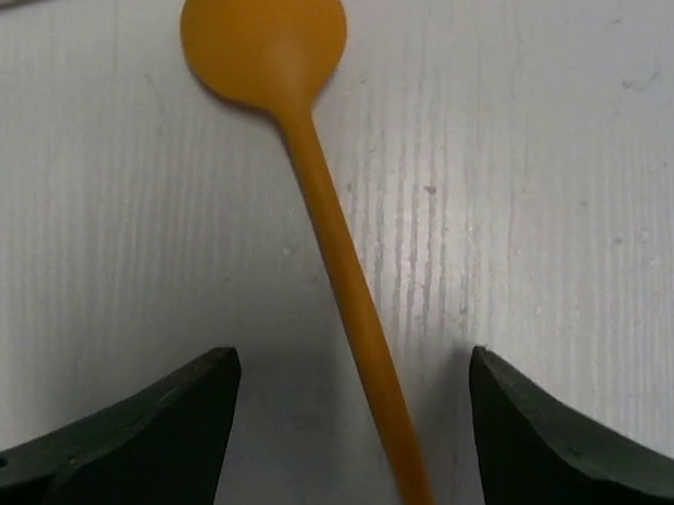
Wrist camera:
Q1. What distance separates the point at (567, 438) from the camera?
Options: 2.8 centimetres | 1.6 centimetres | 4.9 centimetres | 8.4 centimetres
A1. 8.4 centimetres

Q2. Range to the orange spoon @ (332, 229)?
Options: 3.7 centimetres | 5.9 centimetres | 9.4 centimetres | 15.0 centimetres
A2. 15.0 centimetres

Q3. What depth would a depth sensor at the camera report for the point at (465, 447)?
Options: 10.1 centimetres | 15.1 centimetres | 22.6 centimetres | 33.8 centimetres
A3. 15.1 centimetres

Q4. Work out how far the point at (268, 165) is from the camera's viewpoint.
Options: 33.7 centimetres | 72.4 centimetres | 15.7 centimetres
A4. 15.7 centimetres

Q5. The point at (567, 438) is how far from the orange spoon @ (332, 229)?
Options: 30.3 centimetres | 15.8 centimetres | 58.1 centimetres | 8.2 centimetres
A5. 8.2 centimetres

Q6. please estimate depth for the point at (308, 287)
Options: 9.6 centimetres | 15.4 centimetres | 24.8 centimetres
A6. 15.4 centimetres

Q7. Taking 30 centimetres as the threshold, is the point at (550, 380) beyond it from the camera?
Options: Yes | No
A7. No

